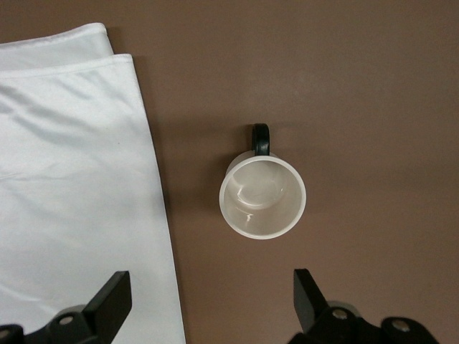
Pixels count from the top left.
**Question:** By how much, and which way, is the cloth near (83, 214) off to the side of the gripper? Round it.
**Answer:** left: 20 cm

**Question:** In the direction the gripper is pointing, how far off is the cloth near (83, 214)? Round it.
**Answer:** 23 cm

**Question:** Tell me the up/down offset of the cup near (262, 190) relative to the end effector's line of sight in the wrist image. Round it.
**Answer:** up: 1 cm

**Question:** What 3D move, in the hand's own frame, puts the fingertips on the black handle near (260, 130)? Round it.
**Answer:** right: 5 cm, up: 9 cm, forward: 16 cm

**Question:** How far back from the lens is the cup near (262, 190)? Round it.
**Answer:** 38 cm

**Question:** Does reaching the cup near (262, 190) mean moving the hand left or right?
**Answer:** right

